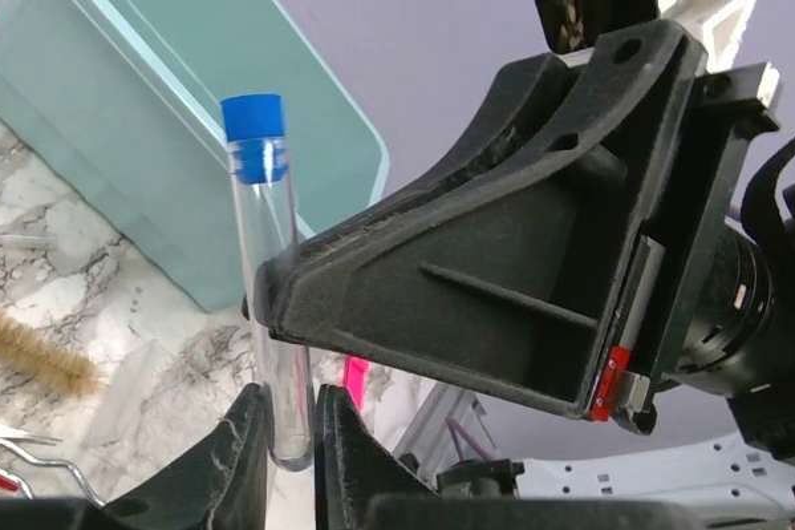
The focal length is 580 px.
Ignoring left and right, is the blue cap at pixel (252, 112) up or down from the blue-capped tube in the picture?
Up
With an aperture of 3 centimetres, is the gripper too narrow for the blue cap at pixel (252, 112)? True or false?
False
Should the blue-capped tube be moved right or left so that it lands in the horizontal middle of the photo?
Right
